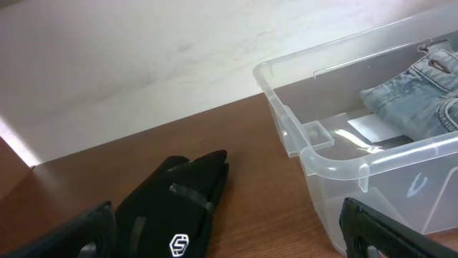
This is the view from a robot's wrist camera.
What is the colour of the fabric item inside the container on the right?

Faded blue.

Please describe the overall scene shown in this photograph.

A dark fabric item with a small pale emblem lies on a brown surface in front of a plain, light-coloured wall. To the right stands a clear container holding a folded denim item. The dark tips of a gripper are visible at the lower edges of the view.

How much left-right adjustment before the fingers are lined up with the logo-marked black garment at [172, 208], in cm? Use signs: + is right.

-6.8

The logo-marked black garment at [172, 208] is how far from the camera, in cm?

27.5

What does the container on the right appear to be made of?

The container appears to be made of transparent plastic.

